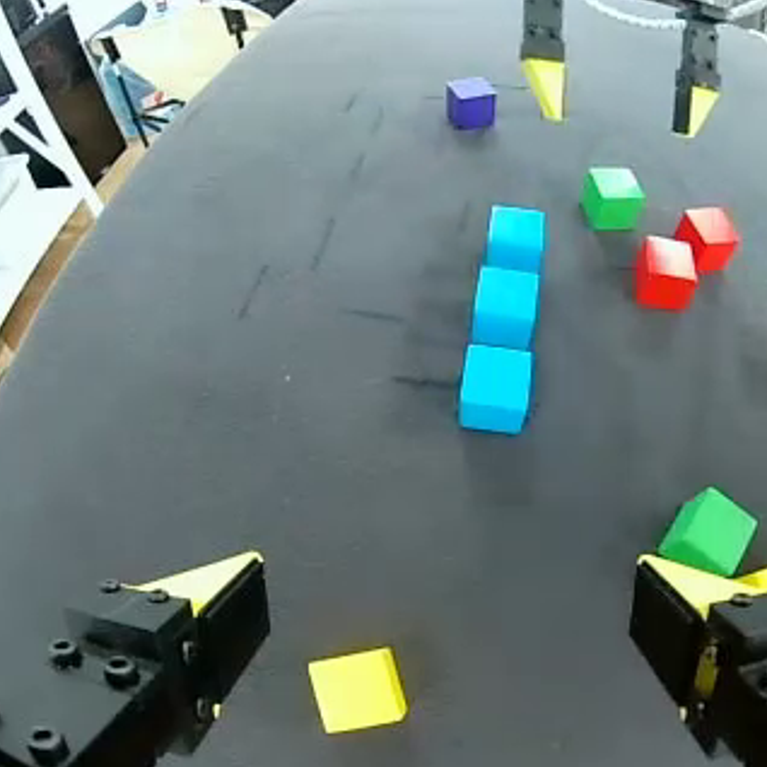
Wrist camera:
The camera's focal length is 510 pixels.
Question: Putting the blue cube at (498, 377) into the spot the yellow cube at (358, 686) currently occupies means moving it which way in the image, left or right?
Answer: left

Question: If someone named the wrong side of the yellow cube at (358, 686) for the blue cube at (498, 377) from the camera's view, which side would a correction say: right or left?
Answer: right

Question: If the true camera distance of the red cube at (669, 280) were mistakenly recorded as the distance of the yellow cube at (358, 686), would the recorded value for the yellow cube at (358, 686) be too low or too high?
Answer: too high

